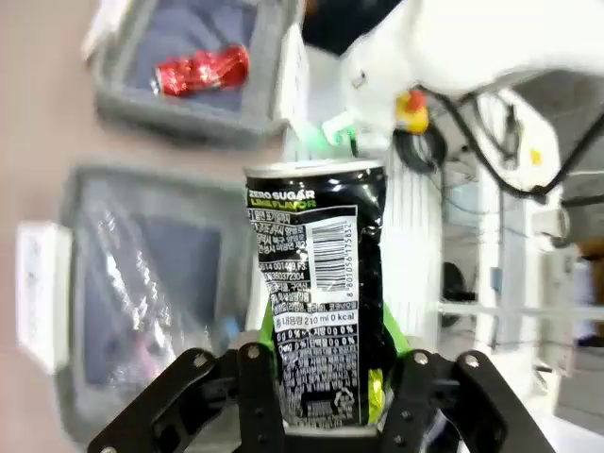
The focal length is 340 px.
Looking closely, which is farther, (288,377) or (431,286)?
(431,286)

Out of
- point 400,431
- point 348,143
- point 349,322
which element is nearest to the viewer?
point 400,431

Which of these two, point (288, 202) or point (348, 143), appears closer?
point (288, 202)

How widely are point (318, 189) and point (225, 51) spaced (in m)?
0.430

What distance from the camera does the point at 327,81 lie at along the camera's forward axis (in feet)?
1.876

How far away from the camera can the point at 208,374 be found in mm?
101

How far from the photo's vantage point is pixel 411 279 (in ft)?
2.213

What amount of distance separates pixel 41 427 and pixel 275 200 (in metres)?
0.415

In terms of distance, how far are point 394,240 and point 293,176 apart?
595 mm

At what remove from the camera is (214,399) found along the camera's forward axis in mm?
106

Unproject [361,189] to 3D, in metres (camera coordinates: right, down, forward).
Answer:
(0.016, -0.017, 0.103)

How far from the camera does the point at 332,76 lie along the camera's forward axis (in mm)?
579

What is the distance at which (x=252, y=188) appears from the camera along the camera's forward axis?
0.107 m

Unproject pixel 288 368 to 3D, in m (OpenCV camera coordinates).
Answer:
(-0.008, 0.047, 0.122)

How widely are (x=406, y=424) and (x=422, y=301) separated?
2.125ft

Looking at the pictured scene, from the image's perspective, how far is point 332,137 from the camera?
567mm

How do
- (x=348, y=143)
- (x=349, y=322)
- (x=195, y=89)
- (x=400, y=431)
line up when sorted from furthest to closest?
(x=348, y=143) > (x=195, y=89) > (x=349, y=322) > (x=400, y=431)

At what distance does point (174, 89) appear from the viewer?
0.385 metres

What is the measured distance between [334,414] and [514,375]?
0.719 m

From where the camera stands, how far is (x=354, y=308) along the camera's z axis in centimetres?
11.6

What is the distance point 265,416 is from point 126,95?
0.397m

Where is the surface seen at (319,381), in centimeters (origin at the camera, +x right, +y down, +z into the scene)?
(0.4, 5.3, 12.4)

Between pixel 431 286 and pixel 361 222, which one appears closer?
pixel 361 222
